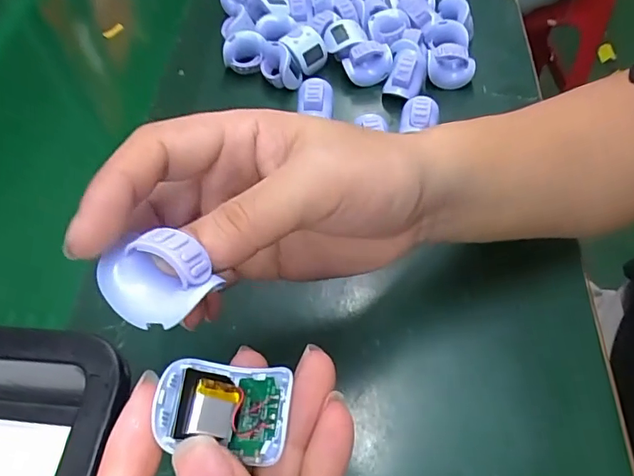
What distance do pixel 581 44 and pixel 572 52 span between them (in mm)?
23

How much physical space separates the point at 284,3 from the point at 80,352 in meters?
0.371

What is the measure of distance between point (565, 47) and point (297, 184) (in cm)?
109.6

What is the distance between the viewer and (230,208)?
17.9 centimetres

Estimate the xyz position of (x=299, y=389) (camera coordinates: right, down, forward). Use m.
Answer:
(-0.006, 0.049, 0.157)

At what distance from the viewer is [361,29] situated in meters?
0.428

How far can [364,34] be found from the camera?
1.390 feet

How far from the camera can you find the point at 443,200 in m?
0.228

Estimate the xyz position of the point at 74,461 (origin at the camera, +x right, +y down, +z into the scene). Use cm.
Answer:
(-9.8, 9.1, 19.7)

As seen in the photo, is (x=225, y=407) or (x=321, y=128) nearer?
(x=225, y=407)

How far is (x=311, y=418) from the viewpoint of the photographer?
156 mm

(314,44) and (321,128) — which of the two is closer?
(321,128)

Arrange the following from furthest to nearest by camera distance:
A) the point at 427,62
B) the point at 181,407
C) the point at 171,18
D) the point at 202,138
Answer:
the point at 171,18, the point at 427,62, the point at 202,138, the point at 181,407

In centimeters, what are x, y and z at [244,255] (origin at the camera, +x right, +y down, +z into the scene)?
(-2.7, 0.6, 17.8)

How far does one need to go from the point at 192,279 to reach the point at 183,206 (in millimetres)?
62

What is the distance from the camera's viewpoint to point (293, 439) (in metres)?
0.155

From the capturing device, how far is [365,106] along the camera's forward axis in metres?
0.446

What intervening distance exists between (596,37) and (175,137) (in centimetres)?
117.8

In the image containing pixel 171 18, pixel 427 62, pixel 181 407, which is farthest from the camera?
pixel 171 18

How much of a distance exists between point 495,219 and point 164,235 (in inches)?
6.84

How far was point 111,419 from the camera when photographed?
0.679 feet

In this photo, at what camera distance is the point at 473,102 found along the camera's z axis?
421mm

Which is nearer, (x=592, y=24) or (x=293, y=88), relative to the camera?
(x=293, y=88)
